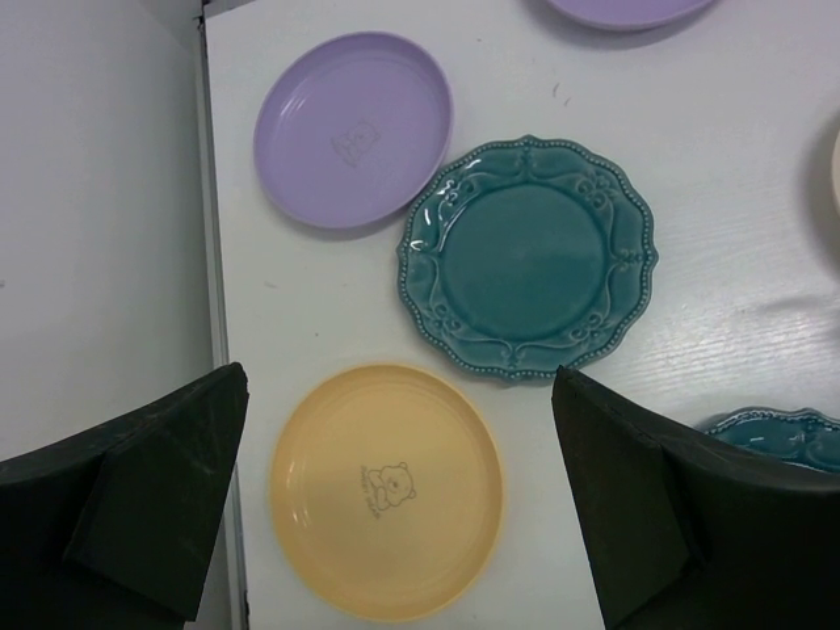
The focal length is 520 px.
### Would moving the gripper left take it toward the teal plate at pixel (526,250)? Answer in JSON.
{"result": false}

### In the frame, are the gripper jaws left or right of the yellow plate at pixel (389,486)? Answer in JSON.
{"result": "right"}

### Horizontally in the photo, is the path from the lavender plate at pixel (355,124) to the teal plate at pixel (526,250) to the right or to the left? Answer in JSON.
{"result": "right"}

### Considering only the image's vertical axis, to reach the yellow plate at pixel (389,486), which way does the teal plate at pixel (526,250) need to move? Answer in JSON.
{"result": "down"}

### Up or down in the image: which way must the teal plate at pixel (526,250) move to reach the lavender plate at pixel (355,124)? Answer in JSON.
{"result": "up"}

